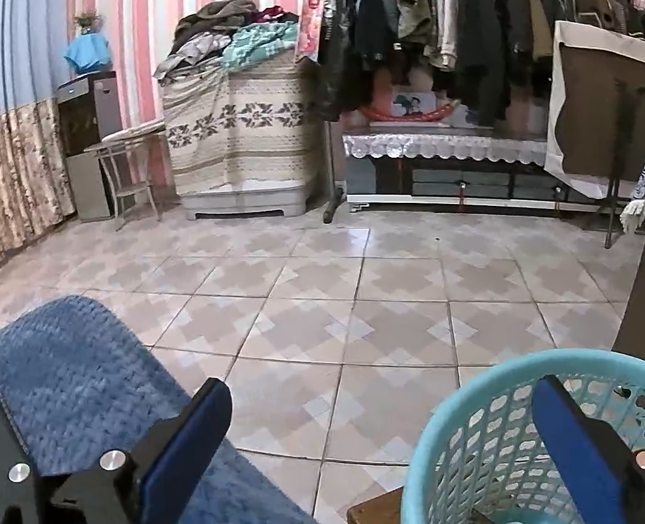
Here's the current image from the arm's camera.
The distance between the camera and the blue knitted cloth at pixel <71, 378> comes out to 0.3 m.
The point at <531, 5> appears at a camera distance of 1.2 m.
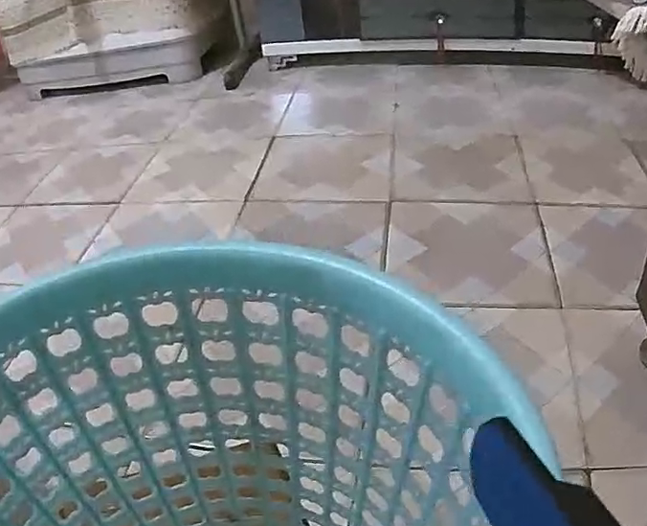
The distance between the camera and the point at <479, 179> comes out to 1.2 m.
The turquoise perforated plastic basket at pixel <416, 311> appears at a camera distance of 0.2 m.
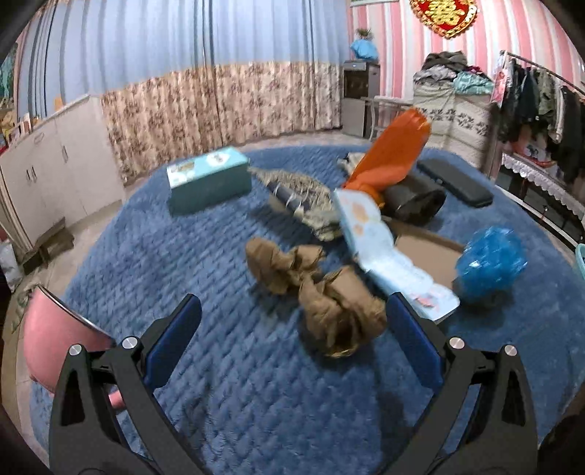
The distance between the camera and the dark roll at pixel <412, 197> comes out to 0.2 m.
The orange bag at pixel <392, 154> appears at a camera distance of 0.2 m.
